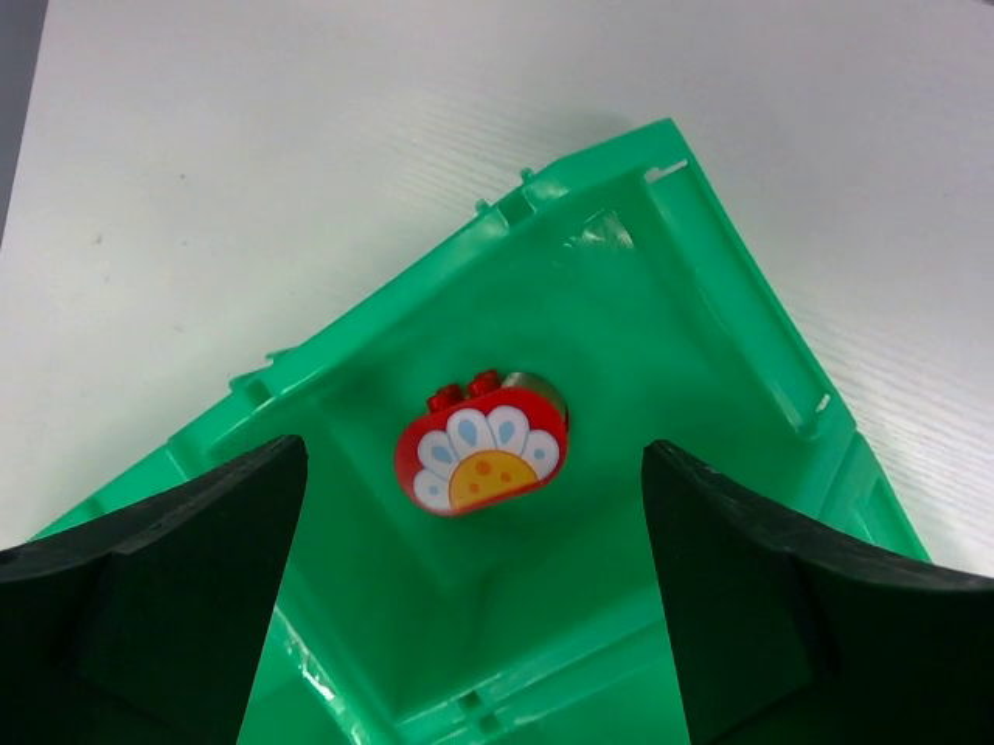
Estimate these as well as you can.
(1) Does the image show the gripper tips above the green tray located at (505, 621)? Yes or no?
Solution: Yes
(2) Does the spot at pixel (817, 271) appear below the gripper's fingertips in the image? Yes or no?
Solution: No
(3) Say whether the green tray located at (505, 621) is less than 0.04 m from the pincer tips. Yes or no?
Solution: No
